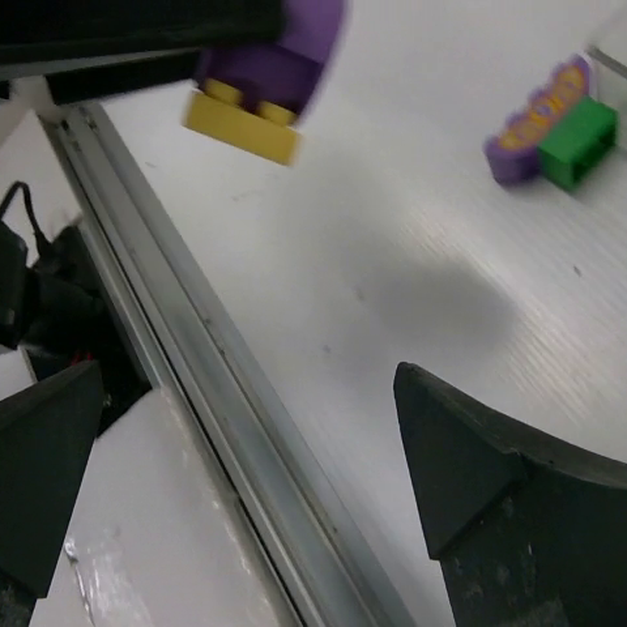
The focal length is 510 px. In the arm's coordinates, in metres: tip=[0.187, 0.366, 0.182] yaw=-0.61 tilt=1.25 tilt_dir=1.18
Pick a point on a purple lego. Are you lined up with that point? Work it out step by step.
Purple lego: pixel (274, 59)
Where the gripper would land if lowered vertically: (420, 422)
Error right in the image ~ 0.026 m (measured parallel to the ground, though from here the point appears left of the landing spot)
Error up in the image ~ 0.082 m
Image right, in the arm's axes = (cos(yaw), sin(yaw)) = (cos(-0.61), sin(-0.61)) = (0.820, -0.573)
Image up, in the arm's axes = (-sin(yaw), cos(yaw)) = (0.573, 0.820)
Move = error right * image right + error up * image up = 0.026 * (0.820, -0.573) + 0.082 * (0.573, 0.820) = (0.068, 0.052) m
New position = tip + move = (0.187, 0.366) + (0.068, 0.052) = (0.255, 0.418) m
Distance to move = sqrt(0.068**2 + 0.052**2) = 0.086 m
Lined up (within 0.02 m)? 0.086 >= 0.02, so no
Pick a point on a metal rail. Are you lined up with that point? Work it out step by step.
Metal rail: pixel (216, 392)
Where the gripper would land if lowered vertically: (420, 422)
Error right in the image ~ -0.142 m
Error up in the image ~ 0.027 m
Image right, in the arm's axes = (cos(yaw), sin(yaw)) = (cos(-0.61), sin(-0.61)) = (0.820, -0.573)
Image up, in the arm's axes = (-sin(yaw), cos(yaw)) = (0.573, 0.820)
Move = error right * image right + error up * image up = -0.142 * (0.820, -0.573) + 0.027 * (0.573, 0.820) = (-0.101, 0.104) m
New position = tip + move = (0.187, 0.366) + (-0.101, 0.104) = (0.086, 0.470) m
Distance to move = sqrt((-0.101)**2 + 0.104**2) = 0.145 m
Lined up (within 0.02 m)? 0.145 >= 0.02, so no
